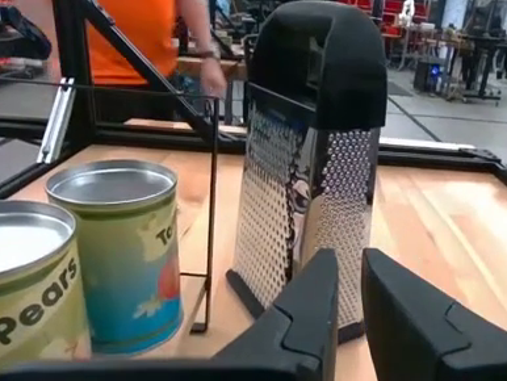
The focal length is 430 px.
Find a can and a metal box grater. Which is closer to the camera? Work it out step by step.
Can: at (124, 297), depth: about 22.7 cm
Metal box grater: at (310, 154), depth: about 27.4 cm
Comparison: 22.7 < 27.4
Closer: can
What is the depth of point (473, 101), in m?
5.702
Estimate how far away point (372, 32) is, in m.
0.263
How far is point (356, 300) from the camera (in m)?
0.339
